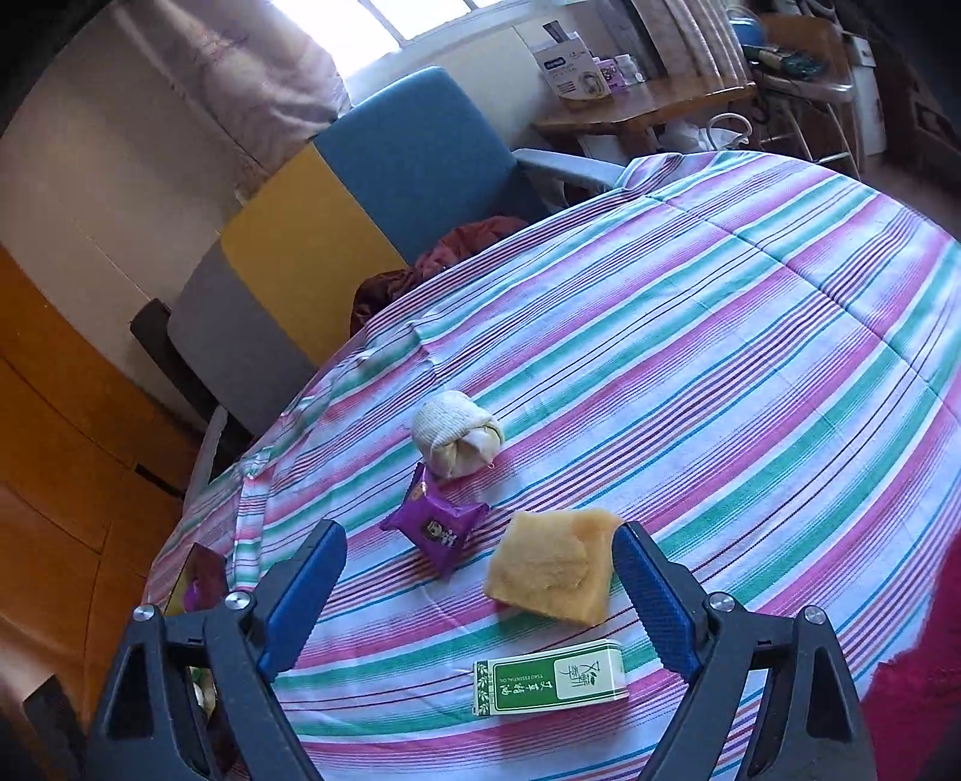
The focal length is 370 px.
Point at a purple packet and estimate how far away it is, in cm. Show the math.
Pixel: (435, 524)
Endpoints: (403, 501), (465, 541)
Apparent size = sqrt((465 - 403)^2 + (541 - 501)^2) = 74 px
Actual size ≈ 4.9 cm
Depth = focal length * actual size / apparent size = 370 * 4.9 / 74 = 24.5 cm
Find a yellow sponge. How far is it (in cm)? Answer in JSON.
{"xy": [552, 565], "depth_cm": 16.8}
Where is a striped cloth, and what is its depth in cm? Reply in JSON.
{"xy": [719, 354], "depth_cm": 21.2}
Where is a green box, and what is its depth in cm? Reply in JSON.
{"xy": [585, 673], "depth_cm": 12.8}
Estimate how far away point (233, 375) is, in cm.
93.7
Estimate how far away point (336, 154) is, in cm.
67.1
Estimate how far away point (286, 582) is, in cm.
7.6
